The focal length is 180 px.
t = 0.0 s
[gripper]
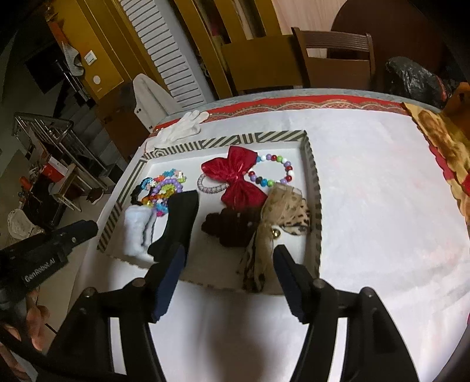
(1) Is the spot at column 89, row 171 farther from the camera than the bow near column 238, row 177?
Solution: yes
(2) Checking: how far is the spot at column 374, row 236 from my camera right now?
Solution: 16.1cm
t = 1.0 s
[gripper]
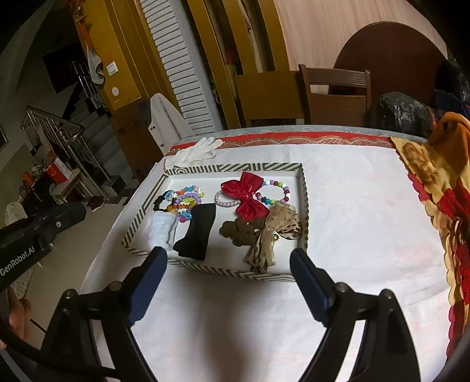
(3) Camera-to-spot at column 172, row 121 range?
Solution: 91.9cm
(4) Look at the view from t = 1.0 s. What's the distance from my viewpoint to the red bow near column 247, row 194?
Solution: 33.4cm
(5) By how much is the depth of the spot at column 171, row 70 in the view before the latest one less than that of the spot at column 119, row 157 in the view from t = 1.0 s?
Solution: 139.9cm
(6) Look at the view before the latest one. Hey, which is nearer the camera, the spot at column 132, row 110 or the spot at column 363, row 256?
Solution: the spot at column 363, row 256
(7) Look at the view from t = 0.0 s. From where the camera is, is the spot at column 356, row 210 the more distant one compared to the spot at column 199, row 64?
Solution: no
